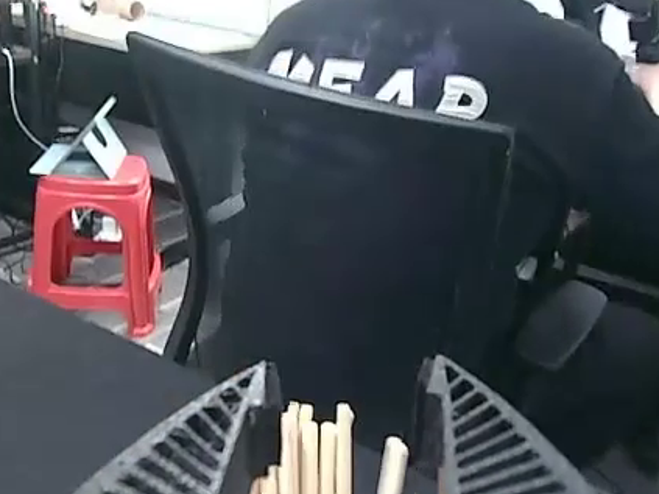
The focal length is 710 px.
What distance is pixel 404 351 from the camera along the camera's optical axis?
733 mm

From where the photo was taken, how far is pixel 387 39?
28.81 inches

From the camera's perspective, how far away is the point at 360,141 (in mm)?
657

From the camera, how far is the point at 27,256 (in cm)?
194.4

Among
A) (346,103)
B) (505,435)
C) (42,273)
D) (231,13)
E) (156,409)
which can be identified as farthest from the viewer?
(231,13)

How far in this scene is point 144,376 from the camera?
1.685ft

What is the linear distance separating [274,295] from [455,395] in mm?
655

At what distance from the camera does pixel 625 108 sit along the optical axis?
72.3 centimetres

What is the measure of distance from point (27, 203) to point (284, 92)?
162.4 cm

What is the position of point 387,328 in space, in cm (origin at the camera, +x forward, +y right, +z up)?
(73.0, 6.0, -8.4)

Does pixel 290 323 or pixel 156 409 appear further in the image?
pixel 290 323

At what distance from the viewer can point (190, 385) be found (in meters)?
0.510

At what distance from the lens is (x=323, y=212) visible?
699mm

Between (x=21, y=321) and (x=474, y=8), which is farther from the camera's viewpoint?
(x=474, y=8)

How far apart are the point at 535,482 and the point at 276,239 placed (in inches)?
25.55

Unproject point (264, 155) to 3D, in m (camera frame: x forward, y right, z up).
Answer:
(0.714, -0.066, 0.093)

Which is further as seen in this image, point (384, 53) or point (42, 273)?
point (42, 273)

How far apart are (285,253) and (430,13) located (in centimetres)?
28.6

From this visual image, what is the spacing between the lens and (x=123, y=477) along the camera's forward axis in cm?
10.0

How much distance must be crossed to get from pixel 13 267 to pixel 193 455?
1966mm

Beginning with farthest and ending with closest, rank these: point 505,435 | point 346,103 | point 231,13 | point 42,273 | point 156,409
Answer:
1. point 231,13
2. point 42,273
3. point 346,103
4. point 156,409
5. point 505,435

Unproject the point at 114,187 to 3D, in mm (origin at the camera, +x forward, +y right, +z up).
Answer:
(1577, -478, 131)

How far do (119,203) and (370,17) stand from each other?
98.1 cm
